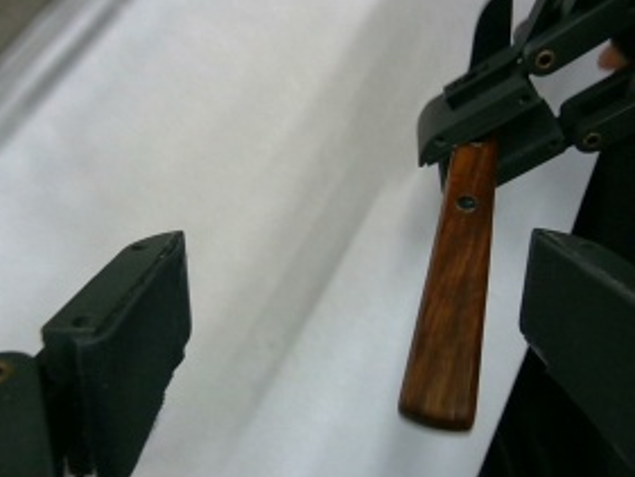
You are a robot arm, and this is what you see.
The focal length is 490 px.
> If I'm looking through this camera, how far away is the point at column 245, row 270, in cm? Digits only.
19.0
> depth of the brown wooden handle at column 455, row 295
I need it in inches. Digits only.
4.3
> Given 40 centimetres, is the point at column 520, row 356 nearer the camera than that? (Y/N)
Y
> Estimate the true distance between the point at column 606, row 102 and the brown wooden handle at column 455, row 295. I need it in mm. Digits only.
91
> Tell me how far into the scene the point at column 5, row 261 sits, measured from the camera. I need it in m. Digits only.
0.180
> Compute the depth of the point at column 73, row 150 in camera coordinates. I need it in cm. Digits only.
19.5
